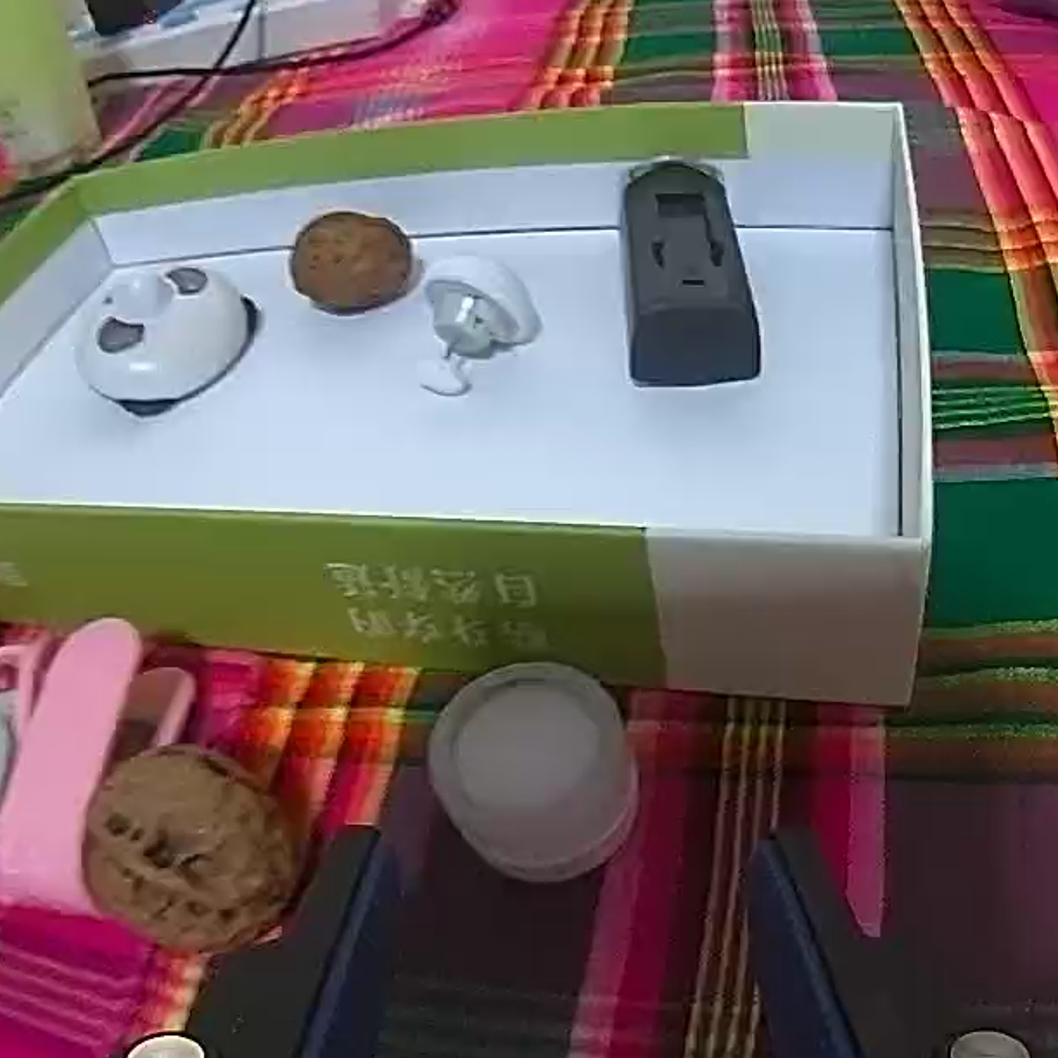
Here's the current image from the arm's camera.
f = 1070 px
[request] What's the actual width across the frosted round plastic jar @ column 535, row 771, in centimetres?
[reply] about 2.7 cm
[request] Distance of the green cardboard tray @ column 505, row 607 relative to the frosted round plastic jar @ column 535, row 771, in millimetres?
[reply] about 27 mm
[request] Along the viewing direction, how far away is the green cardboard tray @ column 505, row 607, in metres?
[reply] about 0.156 m
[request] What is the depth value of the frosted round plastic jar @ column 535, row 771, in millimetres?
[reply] about 141 mm
